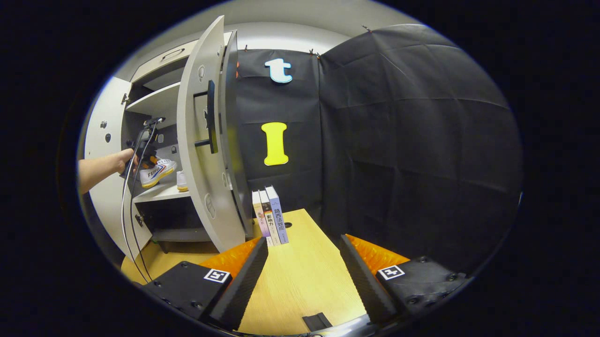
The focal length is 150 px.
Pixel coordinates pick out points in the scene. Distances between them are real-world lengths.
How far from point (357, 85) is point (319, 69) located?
45.9 centimetres

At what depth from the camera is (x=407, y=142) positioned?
0.517 meters

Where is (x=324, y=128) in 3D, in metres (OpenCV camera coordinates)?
(0.165, -0.348, 1.002)

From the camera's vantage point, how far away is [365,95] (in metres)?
0.649

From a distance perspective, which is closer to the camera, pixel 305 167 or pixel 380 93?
pixel 380 93

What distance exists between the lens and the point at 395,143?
0.571 metres

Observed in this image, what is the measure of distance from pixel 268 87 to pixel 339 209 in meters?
1.057

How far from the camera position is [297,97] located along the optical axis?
0.916m

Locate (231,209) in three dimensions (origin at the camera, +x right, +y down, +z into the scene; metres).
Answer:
(-0.198, 0.122, 0.386)

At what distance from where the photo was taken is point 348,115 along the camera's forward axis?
2.580ft

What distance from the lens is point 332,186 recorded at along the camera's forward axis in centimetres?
101.6

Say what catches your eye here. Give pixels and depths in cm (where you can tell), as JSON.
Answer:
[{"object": "grey shoe cabinet", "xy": [159, 98]}, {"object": "light wooden desk", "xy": [300, 281], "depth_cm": 34.9}]

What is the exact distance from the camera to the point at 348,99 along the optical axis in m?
0.763

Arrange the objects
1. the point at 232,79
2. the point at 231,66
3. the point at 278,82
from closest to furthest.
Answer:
the point at 231,66 → the point at 232,79 → the point at 278,82

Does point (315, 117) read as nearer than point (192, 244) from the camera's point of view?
No

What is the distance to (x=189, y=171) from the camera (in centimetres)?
17.3

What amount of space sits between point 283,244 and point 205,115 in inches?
22.99

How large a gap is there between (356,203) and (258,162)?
654mm
